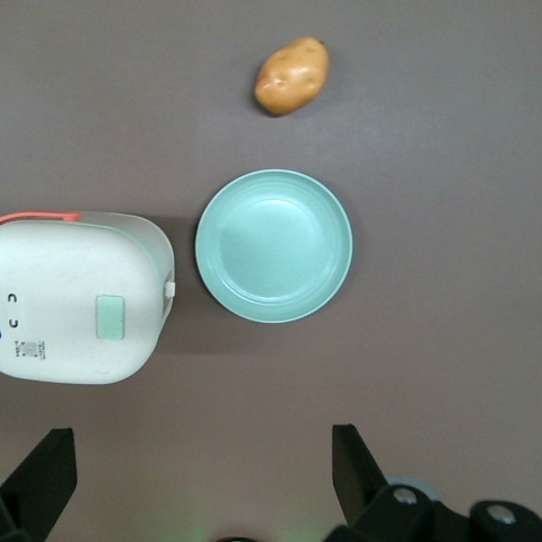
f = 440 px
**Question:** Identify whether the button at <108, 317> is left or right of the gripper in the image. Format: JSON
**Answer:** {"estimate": "left"}

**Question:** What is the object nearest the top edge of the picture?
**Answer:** A potato

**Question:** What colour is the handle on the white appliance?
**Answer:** Red-orange

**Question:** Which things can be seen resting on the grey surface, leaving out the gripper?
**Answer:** A potato, a turquoise plate and a white appliance with a handle are in view.

